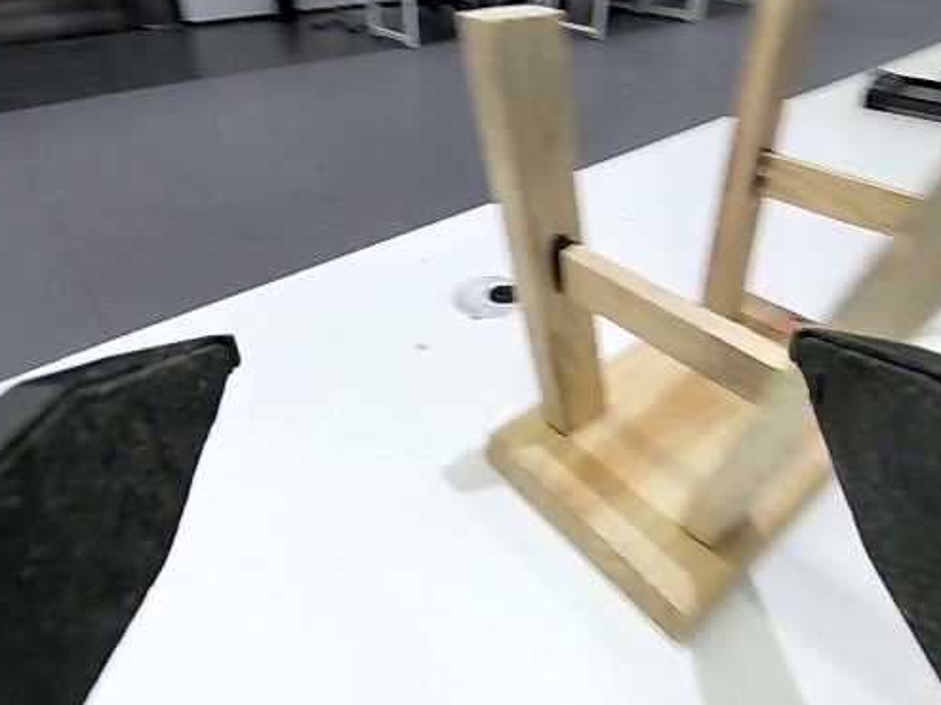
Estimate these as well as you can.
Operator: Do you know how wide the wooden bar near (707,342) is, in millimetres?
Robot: 22 mm.
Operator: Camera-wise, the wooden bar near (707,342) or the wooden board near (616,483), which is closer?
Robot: The wooden bar.
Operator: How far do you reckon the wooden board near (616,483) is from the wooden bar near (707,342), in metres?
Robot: 0.125 m.
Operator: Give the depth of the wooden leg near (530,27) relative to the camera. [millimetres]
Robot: 205 mm.
